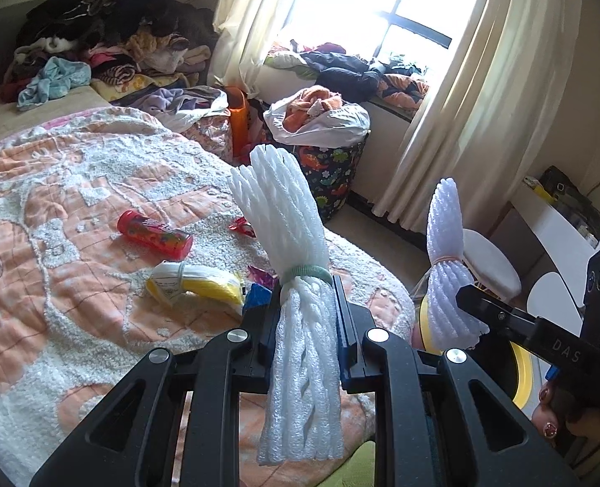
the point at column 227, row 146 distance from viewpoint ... 53.4 inches
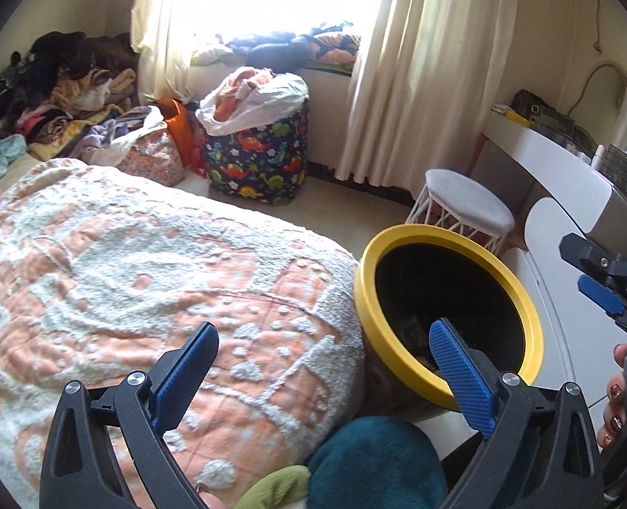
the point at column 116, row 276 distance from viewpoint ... 8.9 inches
